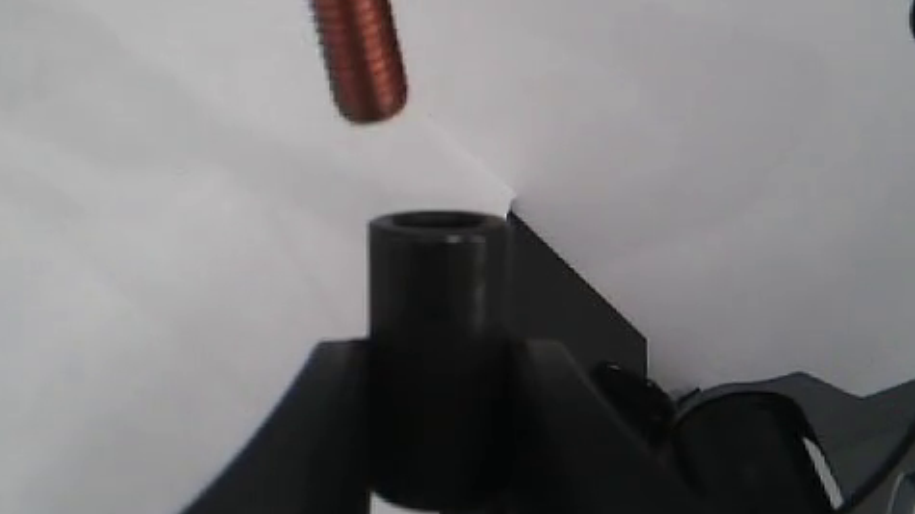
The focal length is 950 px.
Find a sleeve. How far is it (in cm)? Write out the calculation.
Position in the image: (434, 374)
Opposite edges: (370, 360), (507, 360)
Size in the image = 507 - 370 = 137 px
True size ~ 1.6 cm
Distance from the camera = focal length * true size / size in the image = 950 * 1.6 / 137 = 11.1 cm
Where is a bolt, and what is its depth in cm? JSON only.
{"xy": [349, 6], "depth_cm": 10.6}
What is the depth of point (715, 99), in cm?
65.3
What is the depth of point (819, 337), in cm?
71.3
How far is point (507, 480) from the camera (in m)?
0.112
